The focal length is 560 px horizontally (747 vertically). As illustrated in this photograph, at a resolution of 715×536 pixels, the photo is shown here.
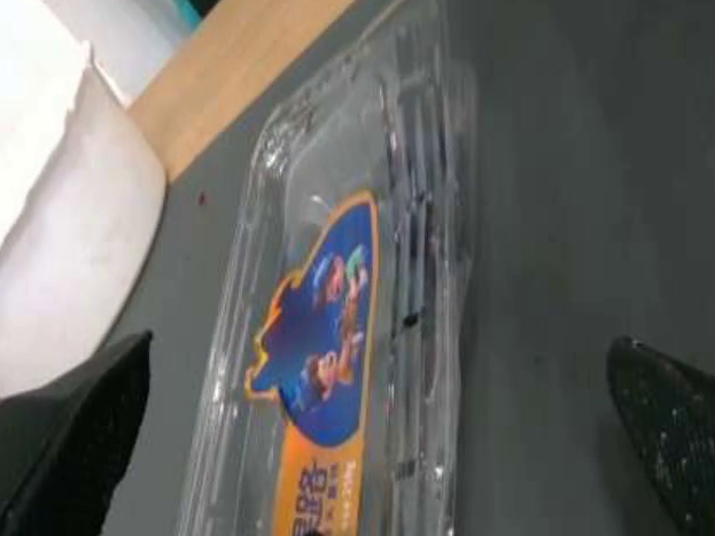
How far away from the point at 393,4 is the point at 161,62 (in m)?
0.511

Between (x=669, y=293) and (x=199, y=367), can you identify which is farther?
(x=199, y=367)

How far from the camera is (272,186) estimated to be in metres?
0.321

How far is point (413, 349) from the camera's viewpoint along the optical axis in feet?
0.641

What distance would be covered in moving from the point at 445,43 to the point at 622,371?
188 millimetres

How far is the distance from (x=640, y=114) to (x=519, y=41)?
2.78 inches

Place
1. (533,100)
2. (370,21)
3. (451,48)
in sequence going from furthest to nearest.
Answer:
(370,21) > (451,48) > (533,100)

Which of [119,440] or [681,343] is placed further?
[681,343]

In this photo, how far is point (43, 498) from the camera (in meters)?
0.076

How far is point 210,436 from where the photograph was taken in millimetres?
257

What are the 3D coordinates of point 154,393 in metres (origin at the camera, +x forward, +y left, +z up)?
(0.311, 0.118, -0.054)

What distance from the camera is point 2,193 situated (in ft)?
1.604

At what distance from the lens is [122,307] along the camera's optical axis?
1.274 feet

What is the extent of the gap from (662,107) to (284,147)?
0.206 m

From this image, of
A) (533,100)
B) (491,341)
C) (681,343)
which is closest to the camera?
(681,343)

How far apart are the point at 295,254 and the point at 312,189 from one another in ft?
0.093

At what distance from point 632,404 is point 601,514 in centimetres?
3.4

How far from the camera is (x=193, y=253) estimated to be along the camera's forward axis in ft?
1.178

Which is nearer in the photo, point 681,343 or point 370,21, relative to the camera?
point 681,343

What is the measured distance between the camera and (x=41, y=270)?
13.46 inches

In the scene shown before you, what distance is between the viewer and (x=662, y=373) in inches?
4.08

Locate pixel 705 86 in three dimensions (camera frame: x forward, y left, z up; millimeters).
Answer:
(176, -105, 41)

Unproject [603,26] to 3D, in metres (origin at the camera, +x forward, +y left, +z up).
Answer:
(0.215, -0.090, 0.066)
